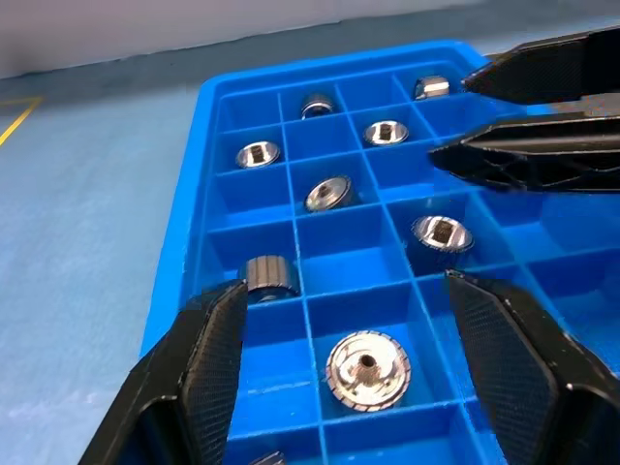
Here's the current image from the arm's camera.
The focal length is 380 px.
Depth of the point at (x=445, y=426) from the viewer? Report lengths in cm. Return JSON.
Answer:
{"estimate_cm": 15}
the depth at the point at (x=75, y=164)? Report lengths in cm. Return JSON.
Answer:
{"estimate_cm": 37}
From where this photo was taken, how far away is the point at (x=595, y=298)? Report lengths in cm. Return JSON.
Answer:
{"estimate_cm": 21}
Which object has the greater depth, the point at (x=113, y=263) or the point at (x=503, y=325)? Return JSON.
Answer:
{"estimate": "point at (x=113, y=263)"}
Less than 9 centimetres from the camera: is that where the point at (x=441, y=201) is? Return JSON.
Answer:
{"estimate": false}
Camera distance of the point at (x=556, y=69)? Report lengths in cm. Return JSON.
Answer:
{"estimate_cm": 17}
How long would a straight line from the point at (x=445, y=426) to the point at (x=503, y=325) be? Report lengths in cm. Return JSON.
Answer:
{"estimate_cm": 10}
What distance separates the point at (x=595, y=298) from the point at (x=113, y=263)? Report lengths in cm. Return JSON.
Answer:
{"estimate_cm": 31}
